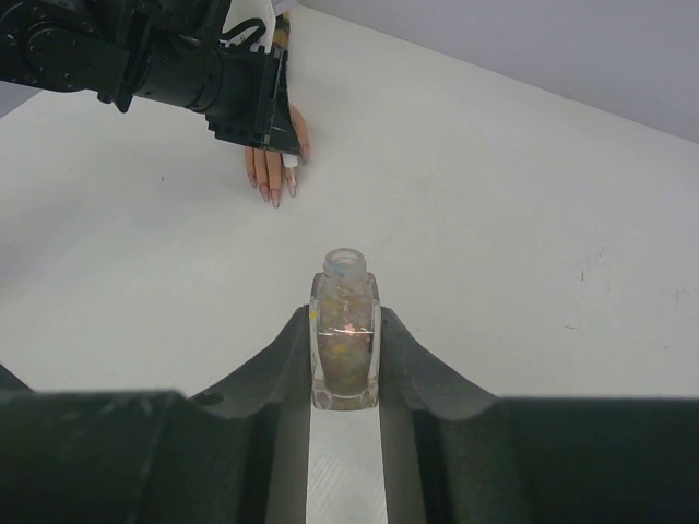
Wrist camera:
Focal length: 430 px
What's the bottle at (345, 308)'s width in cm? 1.9 centimeters
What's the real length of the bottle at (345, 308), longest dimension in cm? 4.8 centimeters
